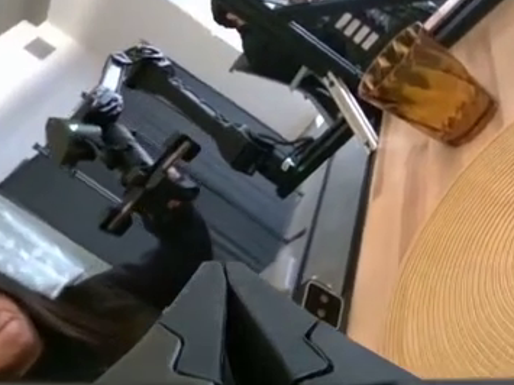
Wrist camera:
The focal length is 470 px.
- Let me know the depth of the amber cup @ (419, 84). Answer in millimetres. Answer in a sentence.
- The z-distance from the camera to the amber cup @ (419, 84) is 465 mm.
